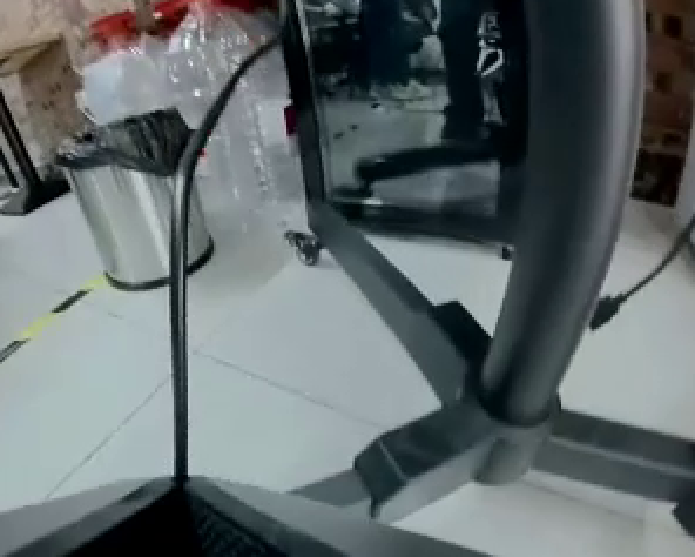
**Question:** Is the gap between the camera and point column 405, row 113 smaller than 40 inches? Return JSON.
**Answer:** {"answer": true}

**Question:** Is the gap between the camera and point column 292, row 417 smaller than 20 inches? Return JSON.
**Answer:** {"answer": true}

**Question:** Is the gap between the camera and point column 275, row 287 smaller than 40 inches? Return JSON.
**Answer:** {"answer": true}

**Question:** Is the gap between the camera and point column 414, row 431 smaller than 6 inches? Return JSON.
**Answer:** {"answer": false}

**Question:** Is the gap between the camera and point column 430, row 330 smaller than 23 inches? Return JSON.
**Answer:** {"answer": true}

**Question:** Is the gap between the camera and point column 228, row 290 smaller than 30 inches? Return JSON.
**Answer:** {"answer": true}

